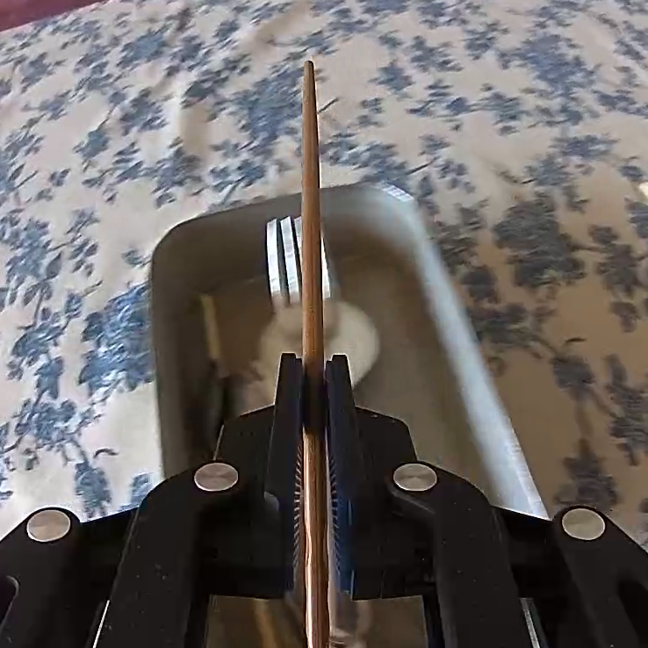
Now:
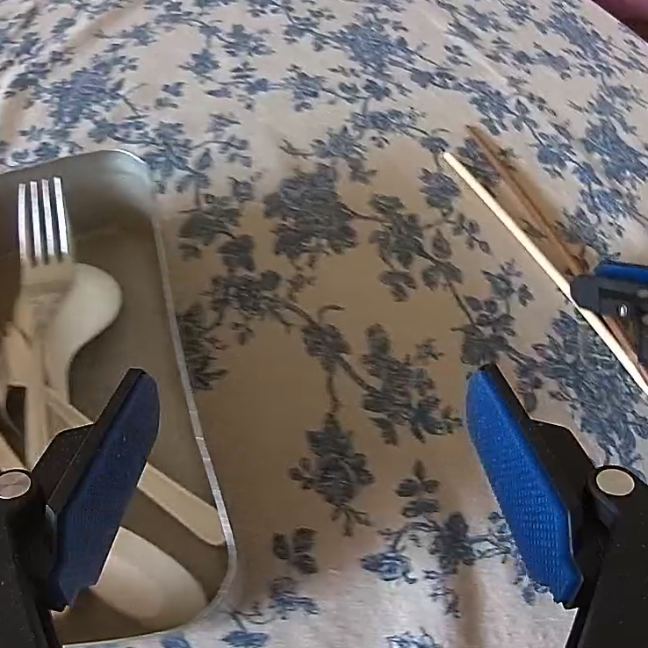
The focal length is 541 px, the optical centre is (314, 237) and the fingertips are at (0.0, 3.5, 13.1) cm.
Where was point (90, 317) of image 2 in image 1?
[358, 357]
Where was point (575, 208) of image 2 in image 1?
out of view
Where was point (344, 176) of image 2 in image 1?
[562, 206]
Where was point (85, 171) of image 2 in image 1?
[333, 204]
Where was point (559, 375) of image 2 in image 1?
out of view
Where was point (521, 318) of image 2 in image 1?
out of view
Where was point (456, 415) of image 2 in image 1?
out of view
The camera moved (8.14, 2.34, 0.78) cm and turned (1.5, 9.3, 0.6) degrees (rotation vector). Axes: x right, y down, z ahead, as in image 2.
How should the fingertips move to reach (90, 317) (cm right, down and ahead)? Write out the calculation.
Match in image 1: (358, 357)
Lens distortion: too large to triangulate
Estimated depth ≈ 22.5 cm
Right of the camera ≈ -10.0 cm
Down from the camera ≈ 3.6 cm
From the fingertips = (right, down, depth) − fingertips = (-10.0, 3.6, 22.5) − (0.0, 3.5, 13.1) = (-10.0, 0.1, 9.4) cm
Would the fingertips close on that exact spot? no
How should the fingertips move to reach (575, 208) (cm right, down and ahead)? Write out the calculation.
Match in image 1: out of view, so can't triangulate
Estimated depth ≈ 30.7 cm
Right of the camera ≈ 16.2 cm
Down from the camera ≈ -1.8 cm
From the fingertips = (right, down, depth) − fingertips = (16.2, -1.8, 30.7) − (0.0, 3.5, 13.1) = (16.2, -5.3, 17.6) cm
Would the fingertips close on that exact spot? no
